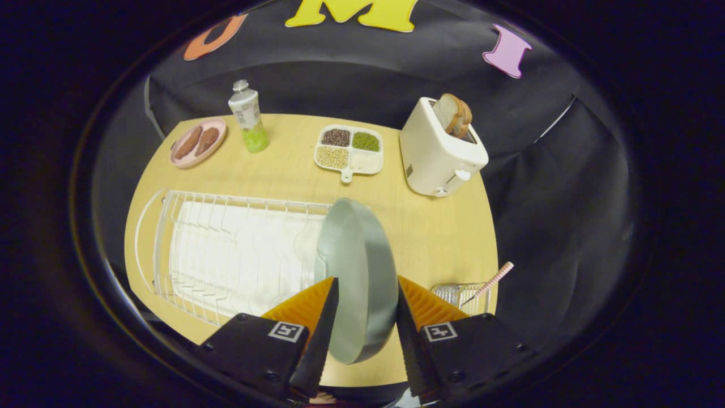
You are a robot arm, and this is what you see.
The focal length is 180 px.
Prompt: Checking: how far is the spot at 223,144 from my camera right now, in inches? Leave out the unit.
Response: 15.0

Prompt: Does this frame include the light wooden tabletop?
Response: yes

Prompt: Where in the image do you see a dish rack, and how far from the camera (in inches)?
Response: 226,249, 10.8 inches

